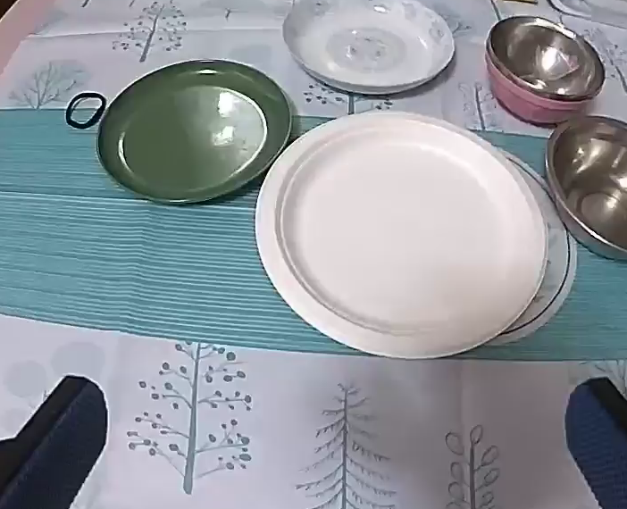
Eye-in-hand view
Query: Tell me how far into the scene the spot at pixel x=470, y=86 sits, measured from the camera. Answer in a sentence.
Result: Seen from the camera, the spot at pixel x=470, y=86 lies at a depth of 52.6 cm.
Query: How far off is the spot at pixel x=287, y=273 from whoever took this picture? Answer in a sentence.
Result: Along the camera's viewing axis, the spot at pixel x=287, y=273 is 38.6 cm out.
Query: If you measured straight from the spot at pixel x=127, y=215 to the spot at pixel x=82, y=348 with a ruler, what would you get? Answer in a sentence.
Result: Measured point to point, the spot at pixel x=127, y=215 and the spot at pixel x=82, y=348 are 11.9 cm apart.
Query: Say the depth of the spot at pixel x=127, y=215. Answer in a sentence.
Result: In this image, the depth of the spot at pixel x=127, y=215 is roughly 43.4 cm.
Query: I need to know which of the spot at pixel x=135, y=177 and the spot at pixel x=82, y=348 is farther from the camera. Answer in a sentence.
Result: Given the spot at pixel x=135, y=177 and the spot at pixel x=82, y=348, the farther one from the lens is the spot at pixel x=135, y=177.
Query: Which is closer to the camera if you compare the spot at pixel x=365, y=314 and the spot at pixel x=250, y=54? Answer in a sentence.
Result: Between the spot at pixel x=365, y=314 and the spot at pixel x=250, y=54, the lens is nearest to the spot at pixel x=365, y=314.
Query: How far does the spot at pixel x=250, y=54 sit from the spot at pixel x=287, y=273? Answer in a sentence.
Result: The spot at pixel x=287, y=273 and the spot at pixel x=250, y=54 sit about 27.9 cm from each other.
